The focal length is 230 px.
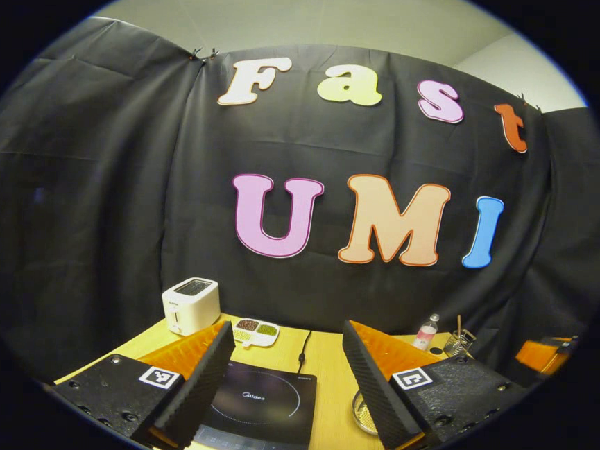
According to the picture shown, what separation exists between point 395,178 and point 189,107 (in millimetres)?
934

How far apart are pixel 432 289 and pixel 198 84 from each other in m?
1.456

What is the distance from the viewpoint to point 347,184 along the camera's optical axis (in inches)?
28.90

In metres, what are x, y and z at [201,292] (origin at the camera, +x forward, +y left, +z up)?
(0.630, 0.313, -0.248)

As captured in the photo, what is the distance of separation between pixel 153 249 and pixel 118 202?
27.5 cm

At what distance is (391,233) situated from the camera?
71.6cm

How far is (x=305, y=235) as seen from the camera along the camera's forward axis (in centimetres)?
75.1

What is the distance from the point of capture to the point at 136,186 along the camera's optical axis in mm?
678

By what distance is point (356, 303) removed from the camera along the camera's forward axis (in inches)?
29.23

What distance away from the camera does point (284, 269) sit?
76.0 cm

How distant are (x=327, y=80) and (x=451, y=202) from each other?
735 mm

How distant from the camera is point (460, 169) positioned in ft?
2.243

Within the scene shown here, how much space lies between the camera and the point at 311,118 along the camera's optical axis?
0.744 m

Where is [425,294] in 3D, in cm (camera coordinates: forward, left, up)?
(72.1, -48.9, -30.1)

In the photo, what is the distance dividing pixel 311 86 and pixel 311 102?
10.4 centimetres

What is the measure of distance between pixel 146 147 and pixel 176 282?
655 mm

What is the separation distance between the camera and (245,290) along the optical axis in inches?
30.59

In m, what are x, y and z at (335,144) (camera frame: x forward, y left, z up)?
(0.736, -0.128, 0.324)
